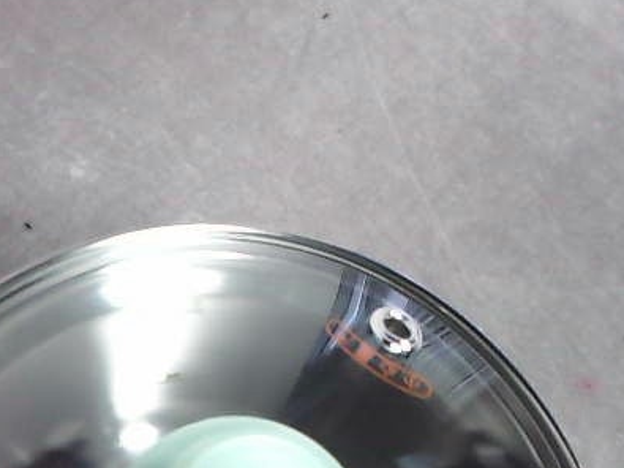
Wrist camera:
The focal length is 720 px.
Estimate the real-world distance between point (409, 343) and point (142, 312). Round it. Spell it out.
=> six centimetres
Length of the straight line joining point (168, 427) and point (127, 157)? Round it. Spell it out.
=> twenty-four centimetres
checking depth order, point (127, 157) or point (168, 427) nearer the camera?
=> point (168, 427)
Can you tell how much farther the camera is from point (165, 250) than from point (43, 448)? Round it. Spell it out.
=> two centimetres
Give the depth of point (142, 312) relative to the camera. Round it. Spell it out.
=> fifteen centimetres
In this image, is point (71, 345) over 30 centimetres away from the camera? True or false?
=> false
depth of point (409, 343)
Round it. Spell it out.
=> sixteen centimetres
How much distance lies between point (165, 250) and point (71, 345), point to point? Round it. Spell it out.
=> three centimetres
